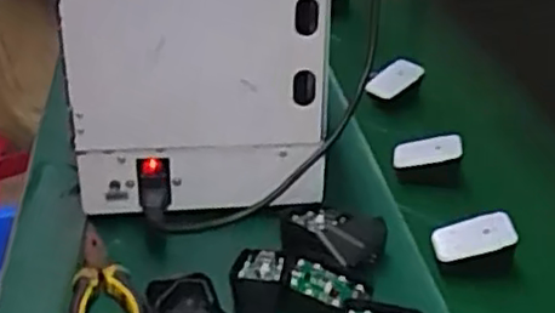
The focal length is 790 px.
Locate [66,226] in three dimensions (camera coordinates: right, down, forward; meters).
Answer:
(-0.187, 0.061, 0.730)

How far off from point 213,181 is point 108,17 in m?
0.170

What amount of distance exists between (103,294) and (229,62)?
206mm

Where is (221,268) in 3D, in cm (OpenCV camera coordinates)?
(-4.6, 9.3, 67.6)

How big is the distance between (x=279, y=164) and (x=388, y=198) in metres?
0.125

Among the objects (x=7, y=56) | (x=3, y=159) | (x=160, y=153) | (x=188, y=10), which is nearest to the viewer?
(x=188, y=10)

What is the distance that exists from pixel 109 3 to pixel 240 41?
0.104m

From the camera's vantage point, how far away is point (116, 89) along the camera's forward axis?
0.656 m

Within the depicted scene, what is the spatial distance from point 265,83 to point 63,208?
0.748 feet

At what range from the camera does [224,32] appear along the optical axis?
2.066ft

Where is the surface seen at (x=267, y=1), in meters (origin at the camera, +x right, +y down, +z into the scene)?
(-0.008, -0.122, 0.619)

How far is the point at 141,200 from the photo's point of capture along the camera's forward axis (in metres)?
0.700

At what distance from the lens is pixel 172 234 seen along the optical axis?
2.259 feet

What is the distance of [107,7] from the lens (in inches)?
24.19

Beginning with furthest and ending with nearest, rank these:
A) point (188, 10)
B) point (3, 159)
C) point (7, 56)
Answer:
point (3, 159)
point (7, 56)
point (188, 10)

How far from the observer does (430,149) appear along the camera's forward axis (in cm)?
79.7

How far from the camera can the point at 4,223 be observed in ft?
2.986

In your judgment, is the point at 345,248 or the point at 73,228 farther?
the point at 73,228

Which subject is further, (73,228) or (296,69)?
(73,228)

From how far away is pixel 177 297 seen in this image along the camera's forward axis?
24.09 inches

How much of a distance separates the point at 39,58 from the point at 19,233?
642 millimetres

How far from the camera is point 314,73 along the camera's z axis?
2.151 ft

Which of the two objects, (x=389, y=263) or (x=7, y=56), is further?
(x=7, y=56)
